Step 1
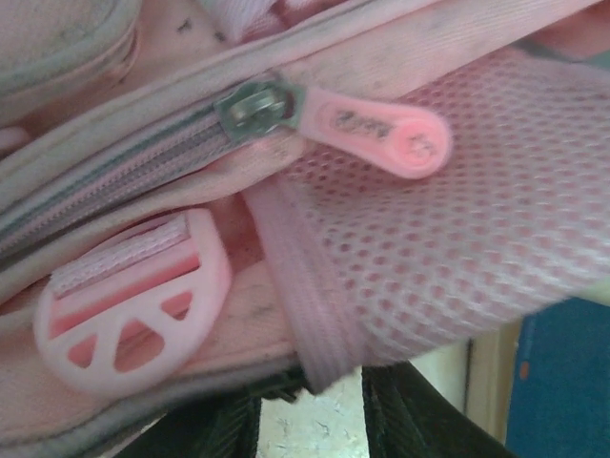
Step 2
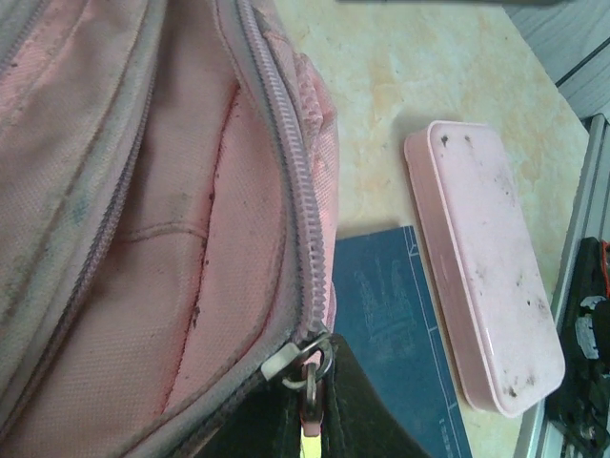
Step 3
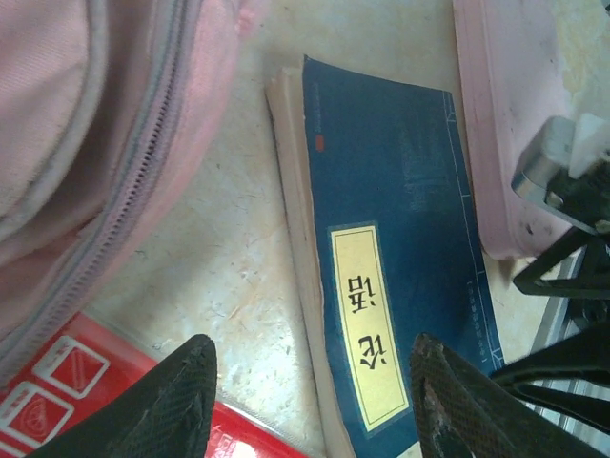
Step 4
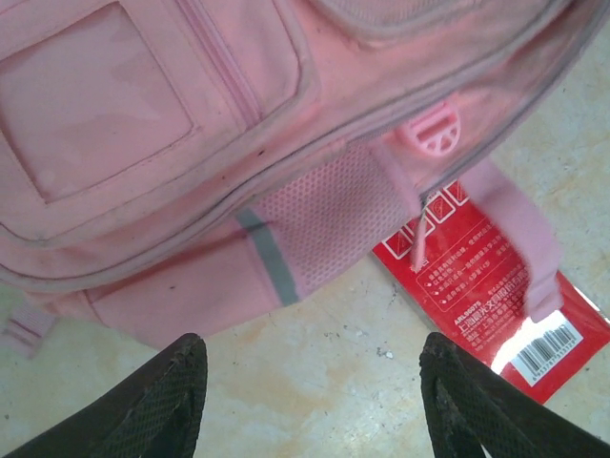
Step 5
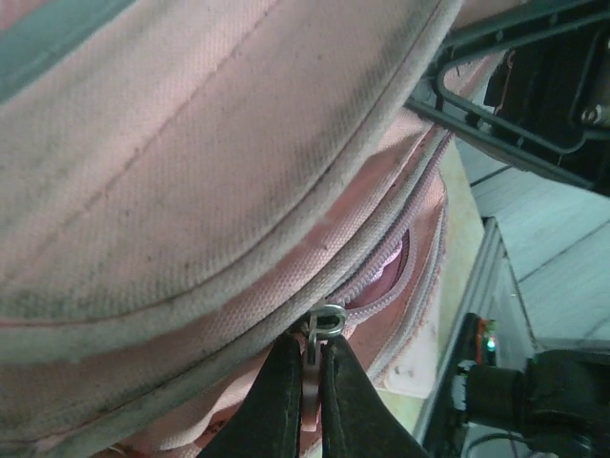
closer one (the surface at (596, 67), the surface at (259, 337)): The surface at (259, 337)
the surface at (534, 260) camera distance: 653 mm
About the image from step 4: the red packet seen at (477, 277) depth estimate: 216 mm
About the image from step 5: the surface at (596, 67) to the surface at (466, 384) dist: 385 mm
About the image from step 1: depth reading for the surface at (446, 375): 170 mm
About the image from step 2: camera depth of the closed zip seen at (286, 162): 110 mm
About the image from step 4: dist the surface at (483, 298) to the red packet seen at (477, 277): 13 mm
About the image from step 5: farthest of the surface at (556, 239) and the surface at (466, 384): The surface at (556, 239)
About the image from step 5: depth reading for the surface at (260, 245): 86 mm
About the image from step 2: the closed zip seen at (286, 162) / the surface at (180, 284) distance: 62 mm
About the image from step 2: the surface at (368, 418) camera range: 61 mm
